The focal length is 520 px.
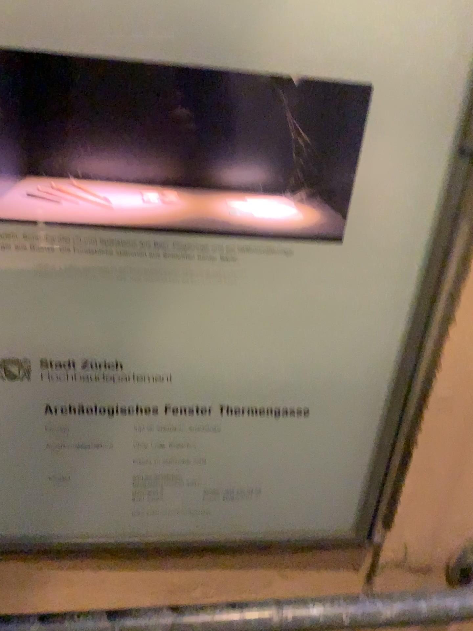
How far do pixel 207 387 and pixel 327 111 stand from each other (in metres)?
0.40

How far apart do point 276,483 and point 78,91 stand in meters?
0.57

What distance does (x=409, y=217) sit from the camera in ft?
1.83

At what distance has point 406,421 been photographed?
0.67 meters

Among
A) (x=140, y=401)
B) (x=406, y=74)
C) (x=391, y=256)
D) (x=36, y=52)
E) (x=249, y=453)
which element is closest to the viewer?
(x=36, y=52)

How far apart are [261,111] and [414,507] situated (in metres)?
0.59

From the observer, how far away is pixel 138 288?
555 millimetres

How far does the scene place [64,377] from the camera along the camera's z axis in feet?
1.95

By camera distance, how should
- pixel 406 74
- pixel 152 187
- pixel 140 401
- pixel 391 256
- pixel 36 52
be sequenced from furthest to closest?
1. pixel 152 187
2. pixel 140 401
3. pixel 391 256
4. pixel 406 74
5. pixel 36 52

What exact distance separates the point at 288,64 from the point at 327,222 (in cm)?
20

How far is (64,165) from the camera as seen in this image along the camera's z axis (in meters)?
0.70

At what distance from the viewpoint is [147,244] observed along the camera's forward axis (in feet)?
1.77

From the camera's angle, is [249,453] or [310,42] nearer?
[310,42]

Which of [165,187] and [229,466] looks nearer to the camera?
[229,466]

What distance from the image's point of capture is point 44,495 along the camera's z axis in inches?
26.0

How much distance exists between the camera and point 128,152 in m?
0.71

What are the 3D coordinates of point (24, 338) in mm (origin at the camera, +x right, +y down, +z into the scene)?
(-226, 31, 561)

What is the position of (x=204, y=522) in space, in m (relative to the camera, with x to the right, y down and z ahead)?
(-0.04, 0.29, 0.70)

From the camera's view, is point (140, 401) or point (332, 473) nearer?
point (140, 401)

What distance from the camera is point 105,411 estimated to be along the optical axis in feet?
2.02

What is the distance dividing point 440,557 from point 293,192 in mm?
589

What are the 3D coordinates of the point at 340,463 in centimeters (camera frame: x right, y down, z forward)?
(14, 20, 68)

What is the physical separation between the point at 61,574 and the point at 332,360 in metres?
0.48
